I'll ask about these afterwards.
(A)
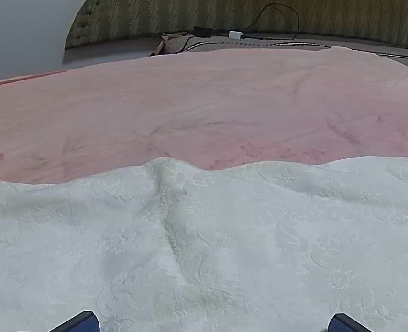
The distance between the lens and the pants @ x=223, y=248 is 17.2 centimetres.
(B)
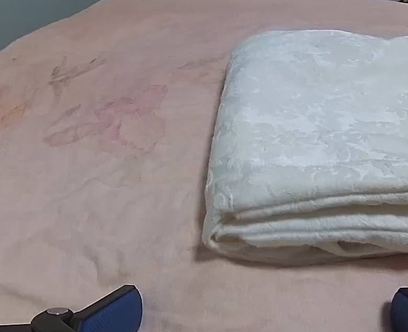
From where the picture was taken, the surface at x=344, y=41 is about 26.7 centimetres away.
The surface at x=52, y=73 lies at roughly 35.3 centimetres from the camera.
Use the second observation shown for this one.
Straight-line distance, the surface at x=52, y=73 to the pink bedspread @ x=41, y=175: 17.4 centimetres.
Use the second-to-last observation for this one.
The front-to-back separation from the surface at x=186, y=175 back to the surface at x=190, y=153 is 7.4 centimetres.
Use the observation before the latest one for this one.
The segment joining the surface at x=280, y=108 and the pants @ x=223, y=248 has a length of 25.7 centimetres.
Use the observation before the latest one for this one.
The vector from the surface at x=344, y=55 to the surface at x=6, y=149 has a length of 71.0 centimetres.
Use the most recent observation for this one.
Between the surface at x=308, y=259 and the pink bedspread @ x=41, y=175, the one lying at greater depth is the pink bedspread @ x=41, y=175.
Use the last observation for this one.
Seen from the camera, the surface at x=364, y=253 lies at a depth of 14.1 centimetres.
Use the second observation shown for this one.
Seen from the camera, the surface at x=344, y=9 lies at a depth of 55.5 centimetres.
